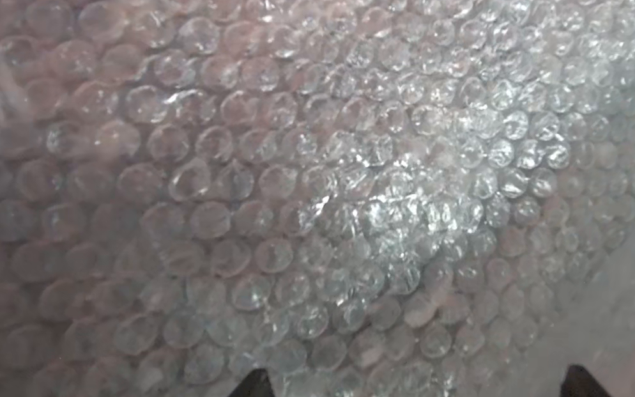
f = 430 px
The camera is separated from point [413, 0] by 12.9 cm.
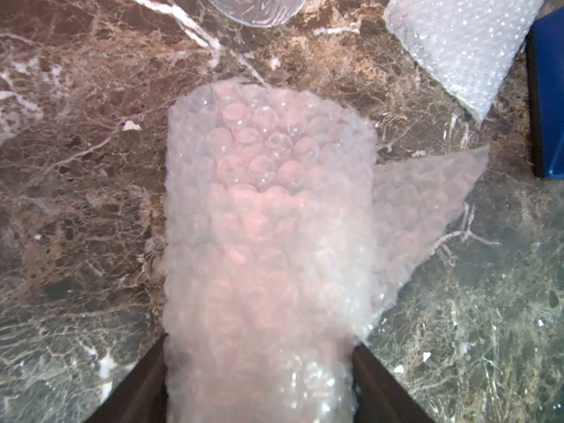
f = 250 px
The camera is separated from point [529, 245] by 26.9 cm.
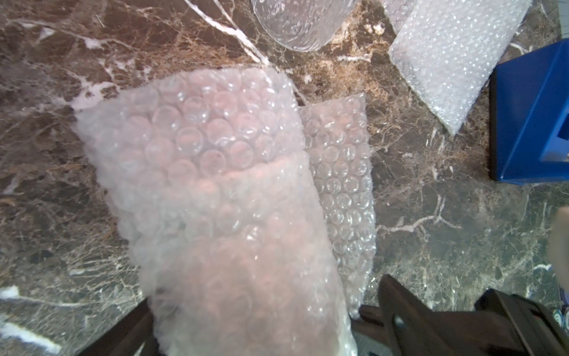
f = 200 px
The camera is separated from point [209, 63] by 15.5 cm.
